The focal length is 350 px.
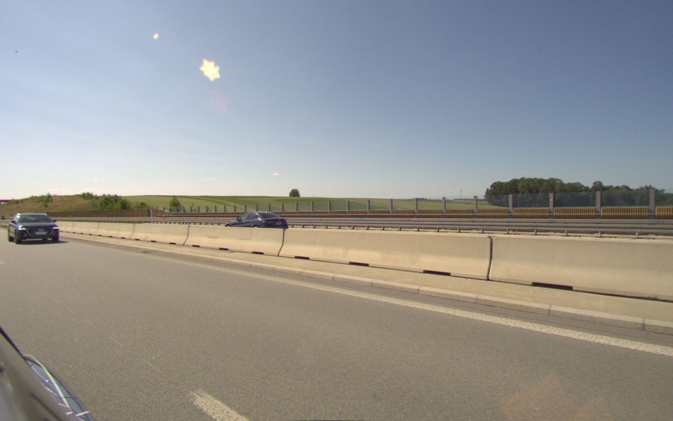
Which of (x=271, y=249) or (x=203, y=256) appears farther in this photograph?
(x=203, y=256)

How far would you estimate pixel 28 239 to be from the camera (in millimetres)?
21489

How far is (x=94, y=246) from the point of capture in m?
18.7

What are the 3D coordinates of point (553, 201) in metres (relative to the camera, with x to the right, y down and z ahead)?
(11.87, -0.38, 18.64)

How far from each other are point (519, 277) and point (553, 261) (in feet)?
1.92

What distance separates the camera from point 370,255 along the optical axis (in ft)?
27.6

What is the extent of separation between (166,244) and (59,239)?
1443 cm

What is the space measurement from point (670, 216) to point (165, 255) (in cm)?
2152

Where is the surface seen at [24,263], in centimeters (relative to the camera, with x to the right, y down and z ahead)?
(-1046, 179, 1191)

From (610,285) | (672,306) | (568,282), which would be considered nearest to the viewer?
(672,306)

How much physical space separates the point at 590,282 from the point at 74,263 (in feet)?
46.8

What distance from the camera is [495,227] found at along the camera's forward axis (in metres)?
20.4

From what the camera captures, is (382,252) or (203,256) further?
(203,256)

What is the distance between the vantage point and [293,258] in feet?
32.8

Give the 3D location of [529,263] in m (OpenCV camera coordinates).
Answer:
(3.50, 0.93, 6.19)

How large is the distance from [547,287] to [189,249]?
12.4 m

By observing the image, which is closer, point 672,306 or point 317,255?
point 672,306

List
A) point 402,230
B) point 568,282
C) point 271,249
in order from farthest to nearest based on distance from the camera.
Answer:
point 402,230
point 271,249
point 568,282

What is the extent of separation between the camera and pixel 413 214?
23.9 metres

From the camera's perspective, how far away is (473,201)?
21.3 m

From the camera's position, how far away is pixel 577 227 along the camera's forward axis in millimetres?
16824

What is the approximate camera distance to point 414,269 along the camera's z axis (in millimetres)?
7545

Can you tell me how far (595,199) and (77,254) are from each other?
79.4ft
